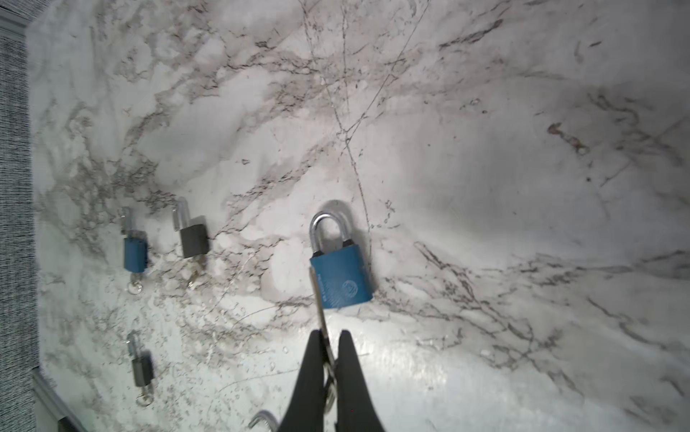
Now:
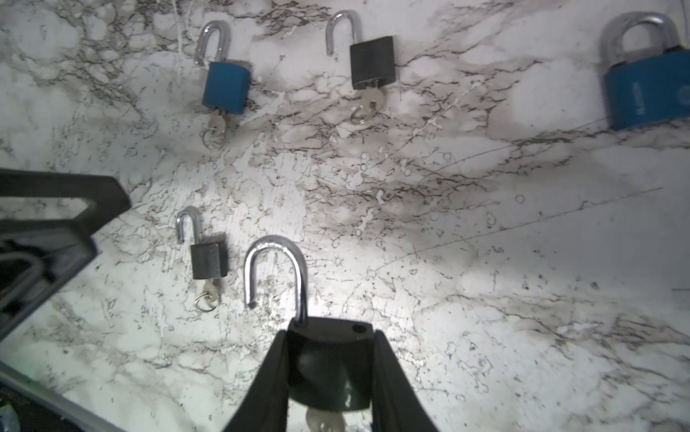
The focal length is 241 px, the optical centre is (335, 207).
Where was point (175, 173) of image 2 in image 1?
[125, 306]
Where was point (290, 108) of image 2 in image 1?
[166, 266]
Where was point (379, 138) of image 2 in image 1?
[208, 292]
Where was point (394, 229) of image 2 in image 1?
[224, 362]
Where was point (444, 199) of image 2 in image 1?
[245, 344]
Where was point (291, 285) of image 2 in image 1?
[182, 394]
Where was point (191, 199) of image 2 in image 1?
[133, 324]
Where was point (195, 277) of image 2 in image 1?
[136, 384]
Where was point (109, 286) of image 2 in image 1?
[109, 377]
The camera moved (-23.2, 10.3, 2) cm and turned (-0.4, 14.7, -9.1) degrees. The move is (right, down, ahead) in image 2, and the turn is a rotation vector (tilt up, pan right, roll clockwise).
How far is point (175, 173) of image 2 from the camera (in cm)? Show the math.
In image 1: (125, 306)
Lens distortion: small
Without the rotation = (125, 306) rotated by (0.4, -14.7, 9.1) degrees = (-39, 286)
Disparity in x = -39 − 175 = -214 px
Pixels from centre = -39 − 335 = -374 px
Depth = (focal length × move right − pixels from centre × move ahead) / disparity = (241 × (-23.2) − (-374) × 2) / (-214) = (-5591.2 − (-748)) / (-214) = -4843.2 / (-214) = 22.6 cm
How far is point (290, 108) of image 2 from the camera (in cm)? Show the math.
In image 1: (166, 266)
Lens distortion: small
Without the rotation = (166, 266) rotated by (0.4, -14.7, 9.1) degrees = (41, 239)
Disparity in x = 41 − 290 = -249 px
Pixels from centre = 41 − 335 = -294 px
Depth = (focal length × move right − pixels from centre × move ahead) / disparity = (241 × (-23.2) − (-294) × 2) / (-249) = (-5591.2 − (-588)) / (-249) = -5003.2 / (-249) = 20.1 cm
